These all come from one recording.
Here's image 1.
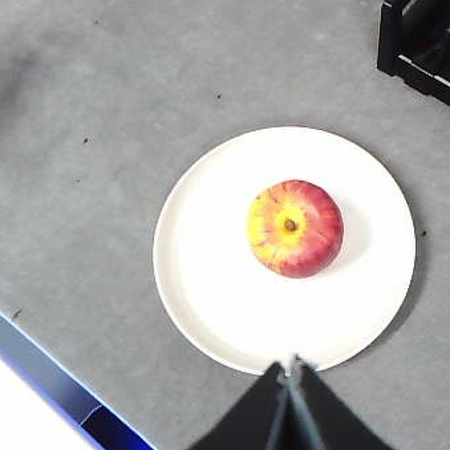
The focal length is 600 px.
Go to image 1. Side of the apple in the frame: right.
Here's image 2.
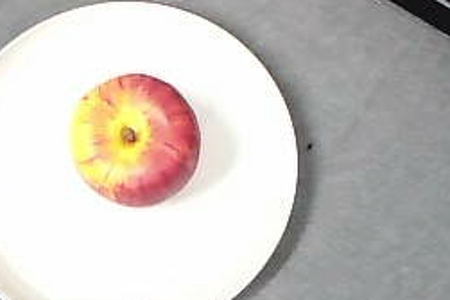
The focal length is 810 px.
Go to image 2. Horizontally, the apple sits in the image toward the left.
